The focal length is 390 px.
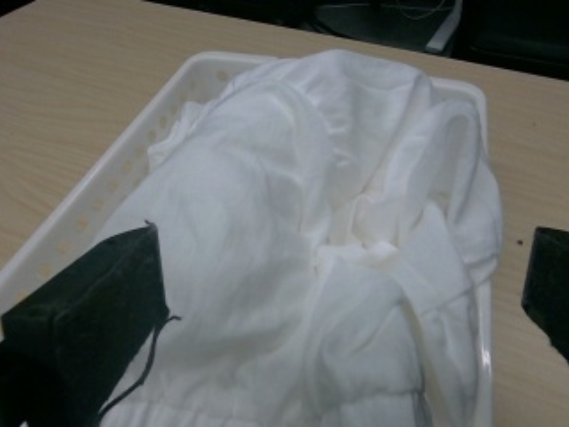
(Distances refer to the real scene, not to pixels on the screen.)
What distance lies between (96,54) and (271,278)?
0.445 meters

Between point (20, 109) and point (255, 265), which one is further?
point (20, 109)

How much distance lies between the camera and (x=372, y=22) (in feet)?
5.923

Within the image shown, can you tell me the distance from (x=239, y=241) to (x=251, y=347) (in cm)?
3.9

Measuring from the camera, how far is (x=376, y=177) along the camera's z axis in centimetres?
19.8

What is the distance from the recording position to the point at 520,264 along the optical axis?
253mm

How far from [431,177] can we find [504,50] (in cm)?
87.0

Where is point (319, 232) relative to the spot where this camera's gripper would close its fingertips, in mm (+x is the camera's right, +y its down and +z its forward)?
(1, 2, 68)

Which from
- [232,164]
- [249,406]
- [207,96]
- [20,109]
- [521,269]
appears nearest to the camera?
[249,406]

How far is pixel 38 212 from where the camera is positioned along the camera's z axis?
1.034ft

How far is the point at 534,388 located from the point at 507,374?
0.048 ft

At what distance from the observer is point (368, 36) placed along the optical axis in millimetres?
1721

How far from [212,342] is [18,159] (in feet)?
1.060

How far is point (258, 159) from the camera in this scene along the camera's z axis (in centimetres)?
17.3

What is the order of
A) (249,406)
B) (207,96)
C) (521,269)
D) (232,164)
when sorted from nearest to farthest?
1. (249,406)
2. (232,164)
3. (521,269)
4. (207,96)

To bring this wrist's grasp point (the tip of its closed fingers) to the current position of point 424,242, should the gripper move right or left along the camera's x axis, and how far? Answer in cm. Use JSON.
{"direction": "right", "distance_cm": 4.3}

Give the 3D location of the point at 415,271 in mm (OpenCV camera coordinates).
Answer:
(52, 23, 150)

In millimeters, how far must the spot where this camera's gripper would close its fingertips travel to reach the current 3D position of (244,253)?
45

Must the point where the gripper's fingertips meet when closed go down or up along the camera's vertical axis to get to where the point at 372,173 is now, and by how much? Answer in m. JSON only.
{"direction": "up", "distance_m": 0.027}

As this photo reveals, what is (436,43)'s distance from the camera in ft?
5.269

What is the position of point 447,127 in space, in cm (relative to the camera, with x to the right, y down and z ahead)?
(8.0, -4.2, 18.5)

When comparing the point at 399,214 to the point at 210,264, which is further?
the point at 399,214

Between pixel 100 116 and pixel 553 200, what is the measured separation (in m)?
0.412

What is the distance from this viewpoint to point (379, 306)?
136mm

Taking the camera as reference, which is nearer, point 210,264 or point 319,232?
point 210,264

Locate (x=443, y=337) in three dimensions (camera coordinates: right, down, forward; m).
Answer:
(0.058, 0.045, 0.137)

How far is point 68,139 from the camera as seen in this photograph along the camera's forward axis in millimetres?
371
